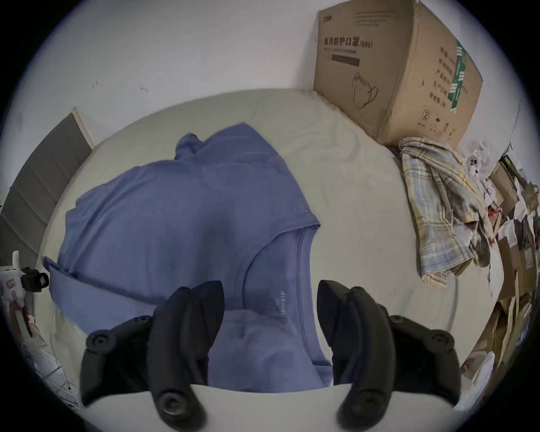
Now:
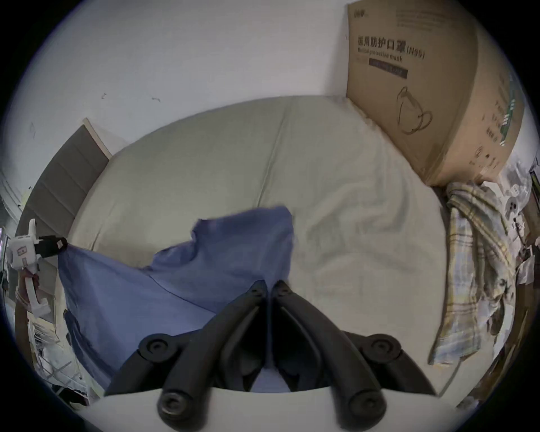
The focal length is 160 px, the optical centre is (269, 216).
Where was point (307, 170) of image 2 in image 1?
[274, 129]
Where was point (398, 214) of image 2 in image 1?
[352, 154]
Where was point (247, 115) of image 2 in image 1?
[226, 101]
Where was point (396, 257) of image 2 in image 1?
[354, 178]
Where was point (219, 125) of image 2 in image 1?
[201, 108]
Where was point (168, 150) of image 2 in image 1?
[155, 128]
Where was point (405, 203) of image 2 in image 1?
[358, 149]
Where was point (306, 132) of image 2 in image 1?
[275, 109]
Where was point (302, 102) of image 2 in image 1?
[274, 92]
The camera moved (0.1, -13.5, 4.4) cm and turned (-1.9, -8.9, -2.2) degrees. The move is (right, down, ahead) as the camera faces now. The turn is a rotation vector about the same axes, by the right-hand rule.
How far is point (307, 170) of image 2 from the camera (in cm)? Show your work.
In image 1: (274, 129)
Lens distortion: too large to triangulate
Depth ≈ 29.9 cm
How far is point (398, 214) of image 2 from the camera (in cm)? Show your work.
In image 1: (352, 154)
Lens distortion: too large to triangulate
Depth ≈ 22.6 cm
